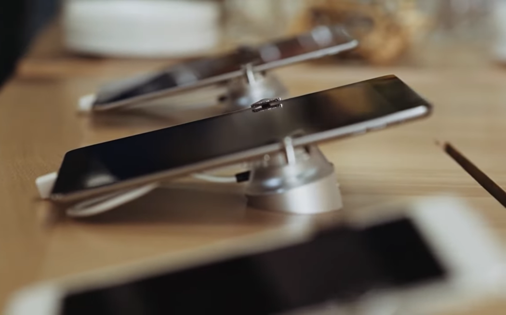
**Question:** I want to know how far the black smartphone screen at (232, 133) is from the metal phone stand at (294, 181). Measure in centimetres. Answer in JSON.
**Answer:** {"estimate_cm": 3.4}

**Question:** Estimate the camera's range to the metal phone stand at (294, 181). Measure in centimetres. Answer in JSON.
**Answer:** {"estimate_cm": 43.3}

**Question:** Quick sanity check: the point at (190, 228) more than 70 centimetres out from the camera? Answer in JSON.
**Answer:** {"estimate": false}

